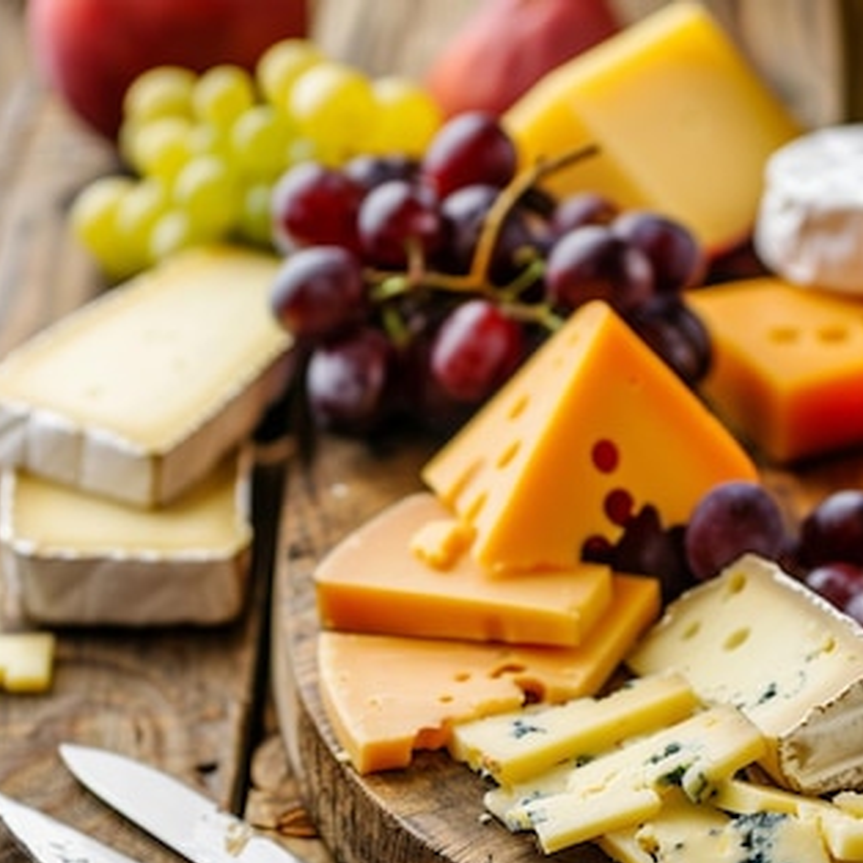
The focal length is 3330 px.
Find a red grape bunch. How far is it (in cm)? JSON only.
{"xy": [457, 278], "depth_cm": 83.4}
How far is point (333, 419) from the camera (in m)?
0.832
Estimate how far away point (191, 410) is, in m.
0.824
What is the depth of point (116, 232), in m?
0.938
